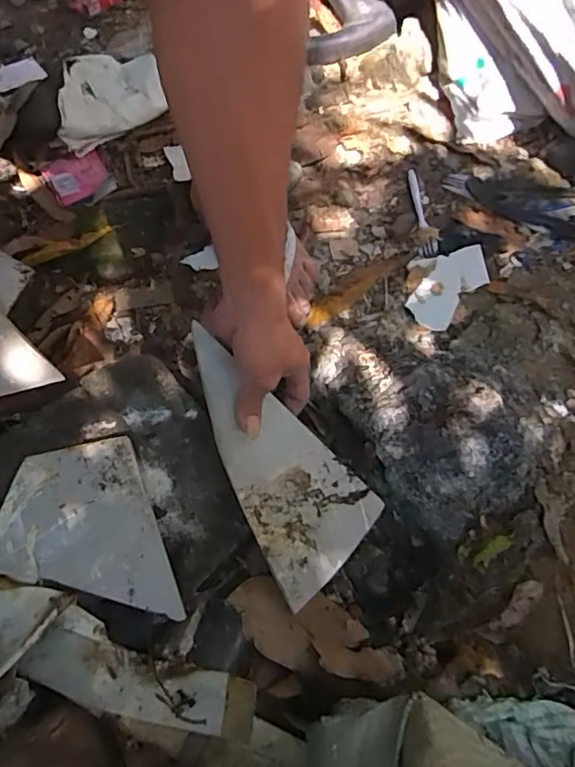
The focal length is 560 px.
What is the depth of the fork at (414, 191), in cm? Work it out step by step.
Endpoints: (413, 169), (426, 258)
True size ≈ 12.1 cm
Size in the image = √((426 − 413)² + (258 − 169)²) = 90 px
Depth = focal length × true size / size in the image = 560 × 12.1 / 90 = 75.3 cm
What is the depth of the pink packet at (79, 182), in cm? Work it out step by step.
Endpoints: (50, 189), (105, 165)
True size ≈ 8.7 cm
Size in the image = √((105 − 50)² + (189 − 165)²) = 60 px
Depth = focal length × true size / size in the image = 560 × 8.7 / 60 = 81.2 cm
